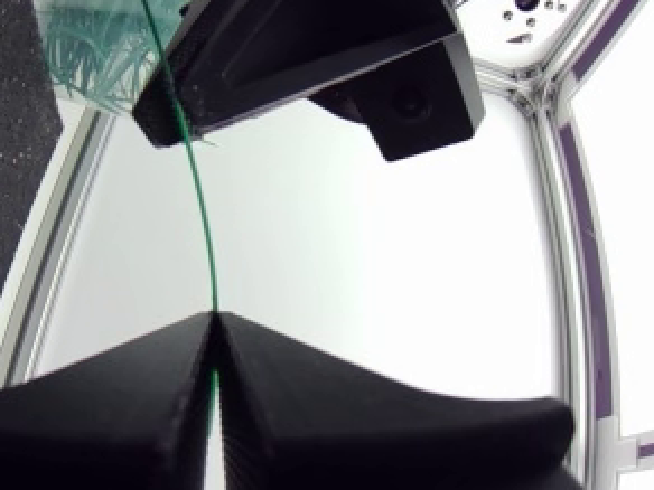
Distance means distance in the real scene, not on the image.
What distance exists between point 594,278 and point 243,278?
555 mm

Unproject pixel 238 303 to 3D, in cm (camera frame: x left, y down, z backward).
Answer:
(10.9, 7.3, -62.7)

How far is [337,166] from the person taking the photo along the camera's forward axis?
753 millimetres

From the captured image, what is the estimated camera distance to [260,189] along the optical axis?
70.4 centimetres

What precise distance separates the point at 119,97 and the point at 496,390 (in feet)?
2.002

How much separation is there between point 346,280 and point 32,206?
0.402m

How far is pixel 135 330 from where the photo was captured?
0.577 m

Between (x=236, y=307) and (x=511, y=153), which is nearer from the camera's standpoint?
(x=236, y=307)

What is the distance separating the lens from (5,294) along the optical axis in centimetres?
46.7

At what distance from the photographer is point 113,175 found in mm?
649

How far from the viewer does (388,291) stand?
2.268 feet

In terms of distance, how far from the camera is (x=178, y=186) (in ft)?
2.199

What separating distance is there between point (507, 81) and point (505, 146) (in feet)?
0.438

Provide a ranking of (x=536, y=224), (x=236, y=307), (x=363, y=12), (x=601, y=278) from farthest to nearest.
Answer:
(x=536, y=224), (x=601, y=278), (x=236, y=307), (x=363, y=12)

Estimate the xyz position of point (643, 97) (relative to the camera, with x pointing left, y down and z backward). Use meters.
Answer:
(-0.513, -0.208, -0.668)

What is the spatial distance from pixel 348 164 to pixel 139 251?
33.2cm

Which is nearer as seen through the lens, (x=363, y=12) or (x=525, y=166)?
(x=363, y=12)

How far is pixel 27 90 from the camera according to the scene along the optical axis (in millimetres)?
394

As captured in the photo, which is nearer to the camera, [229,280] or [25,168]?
[25,168]

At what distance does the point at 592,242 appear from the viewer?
76.5 centimetres

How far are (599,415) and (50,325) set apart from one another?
0.778m

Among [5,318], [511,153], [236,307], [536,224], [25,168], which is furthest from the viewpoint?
[511,153]

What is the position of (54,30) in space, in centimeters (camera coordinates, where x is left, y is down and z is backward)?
(24.5, -19.7, -38.8)
